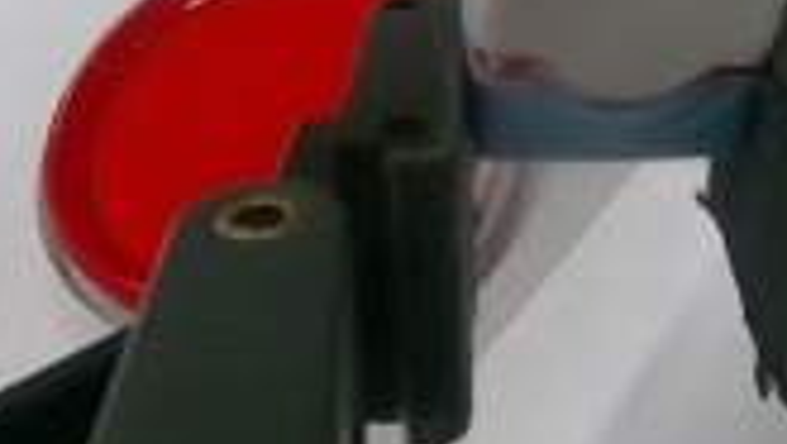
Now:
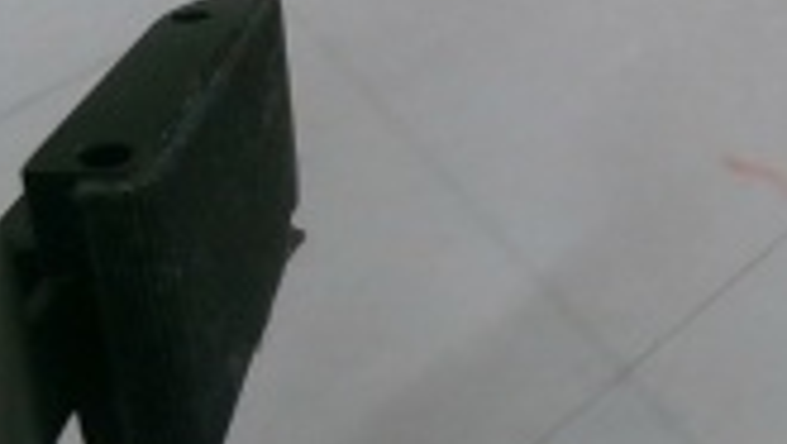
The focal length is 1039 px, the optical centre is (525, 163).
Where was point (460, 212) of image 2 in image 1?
out of view
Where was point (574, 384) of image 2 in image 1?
out of view
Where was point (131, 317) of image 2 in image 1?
on the gripper
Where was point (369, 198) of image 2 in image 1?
out of view
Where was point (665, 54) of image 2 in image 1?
out of view
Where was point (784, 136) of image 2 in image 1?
out of view
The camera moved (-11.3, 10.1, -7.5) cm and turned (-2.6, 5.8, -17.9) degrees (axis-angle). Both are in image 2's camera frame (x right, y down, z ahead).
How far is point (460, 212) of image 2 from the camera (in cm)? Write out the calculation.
Match in image 1: out of view, so can't triangulate
Depth: about 15.9 cm
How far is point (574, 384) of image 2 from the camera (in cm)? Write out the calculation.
Match in image 1: out of view, so can't triangulate
Depth: about 14.6 cm
